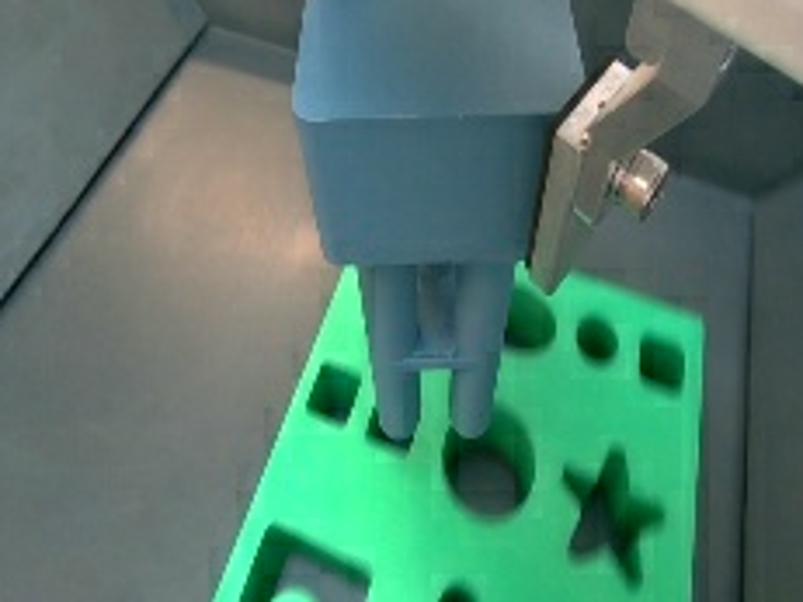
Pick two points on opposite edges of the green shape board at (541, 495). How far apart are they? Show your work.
Real span: about 24.0 cm
Edges: (260, 488), (694, 500)
Span in pixels = sqrt((694 - 260)^2 + (500 - 488)^2) = 434 px
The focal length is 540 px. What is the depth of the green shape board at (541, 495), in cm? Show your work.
Distance = focal length * real span / span in pixels = 540 * 24.0 / 434 = 29.9 cm
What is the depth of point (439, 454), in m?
0.310
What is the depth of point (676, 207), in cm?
44.8
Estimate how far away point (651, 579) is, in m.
0.278
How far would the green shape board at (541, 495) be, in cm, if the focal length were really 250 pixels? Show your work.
Distance = focal length * real span / span in pixels = 250 * 24.0 / 434 = 13.8 cm
